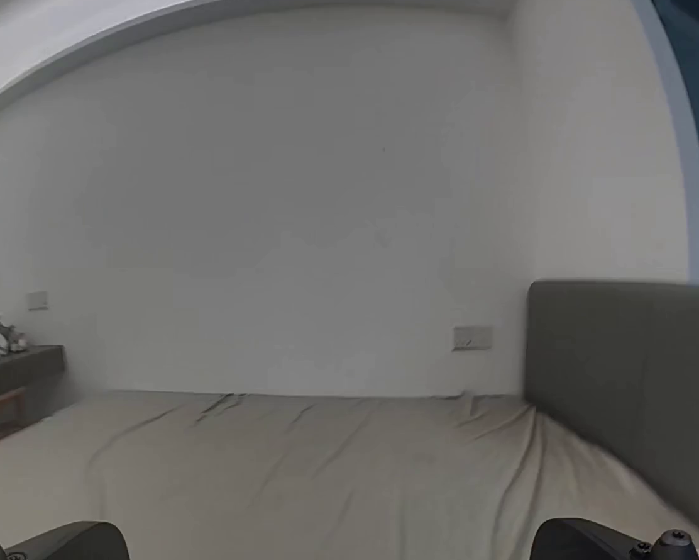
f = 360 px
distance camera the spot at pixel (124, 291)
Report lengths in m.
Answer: 1.45
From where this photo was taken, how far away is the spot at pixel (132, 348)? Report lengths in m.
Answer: 1.44
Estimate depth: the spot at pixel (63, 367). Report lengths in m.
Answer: 1.42
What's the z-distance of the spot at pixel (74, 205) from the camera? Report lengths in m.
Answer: 1.45
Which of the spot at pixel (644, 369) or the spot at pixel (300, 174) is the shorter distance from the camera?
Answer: spot at pixel (644, 369)
